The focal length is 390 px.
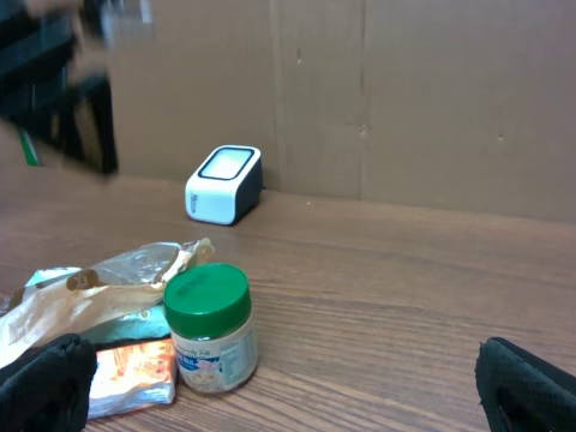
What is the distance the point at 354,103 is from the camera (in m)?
0.591

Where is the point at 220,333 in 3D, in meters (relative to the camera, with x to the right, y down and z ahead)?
(-0.049, 0.085, 0.284)

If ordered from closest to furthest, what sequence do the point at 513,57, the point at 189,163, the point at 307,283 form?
the point at 307,283 → the point at 513,57 → the point at 189,163

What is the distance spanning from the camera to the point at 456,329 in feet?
1.183

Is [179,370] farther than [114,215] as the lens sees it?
No

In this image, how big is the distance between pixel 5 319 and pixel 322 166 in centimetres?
48.0

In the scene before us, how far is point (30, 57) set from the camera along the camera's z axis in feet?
0.766

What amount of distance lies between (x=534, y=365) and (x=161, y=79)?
30.08 inches

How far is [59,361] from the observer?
0.083 meters

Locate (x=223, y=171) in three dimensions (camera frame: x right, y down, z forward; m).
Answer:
(-0.098, -0.069, 0.602)

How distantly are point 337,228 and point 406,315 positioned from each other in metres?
0.197

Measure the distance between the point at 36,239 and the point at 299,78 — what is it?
46.7 centimetres

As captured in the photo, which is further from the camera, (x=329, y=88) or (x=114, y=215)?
(x=114, y=215)

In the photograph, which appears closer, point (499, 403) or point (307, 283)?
point (499, 403)

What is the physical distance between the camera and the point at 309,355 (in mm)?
344

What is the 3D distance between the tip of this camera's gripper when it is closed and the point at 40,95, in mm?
232

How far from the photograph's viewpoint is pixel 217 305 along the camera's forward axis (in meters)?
0.281

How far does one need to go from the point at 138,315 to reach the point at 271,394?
14.0cm

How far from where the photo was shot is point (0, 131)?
3.240 ft

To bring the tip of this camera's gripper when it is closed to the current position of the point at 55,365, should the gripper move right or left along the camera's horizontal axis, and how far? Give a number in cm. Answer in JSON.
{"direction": "left", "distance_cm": 5.0}

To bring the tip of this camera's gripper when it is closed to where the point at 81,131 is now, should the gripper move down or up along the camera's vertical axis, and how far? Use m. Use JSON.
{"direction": "up", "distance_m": 0.091}

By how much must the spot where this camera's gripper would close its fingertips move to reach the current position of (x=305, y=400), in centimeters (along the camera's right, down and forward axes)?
(1.3, 10.9, 20.8)

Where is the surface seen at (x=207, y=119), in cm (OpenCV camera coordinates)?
(-14.8, -17.7, 71.4)

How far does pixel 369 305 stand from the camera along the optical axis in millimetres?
400

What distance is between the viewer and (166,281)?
325 millimetres

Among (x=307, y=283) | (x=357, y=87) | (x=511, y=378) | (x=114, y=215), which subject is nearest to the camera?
(x=511, y=378)

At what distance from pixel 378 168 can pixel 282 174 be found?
0.171 m
